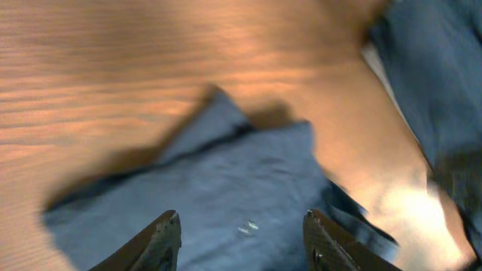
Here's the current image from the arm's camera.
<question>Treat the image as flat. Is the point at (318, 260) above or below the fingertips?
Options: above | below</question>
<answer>below</answer>
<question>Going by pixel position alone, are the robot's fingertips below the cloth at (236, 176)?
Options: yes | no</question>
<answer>yes</answer>
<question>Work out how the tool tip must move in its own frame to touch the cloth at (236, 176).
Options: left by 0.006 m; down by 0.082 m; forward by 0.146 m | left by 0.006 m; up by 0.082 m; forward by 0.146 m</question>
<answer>left by 0.006 m; down by 0.082 m; forward by 0.146 m</answer>
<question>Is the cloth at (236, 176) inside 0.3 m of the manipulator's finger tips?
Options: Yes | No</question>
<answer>Yes</answer>
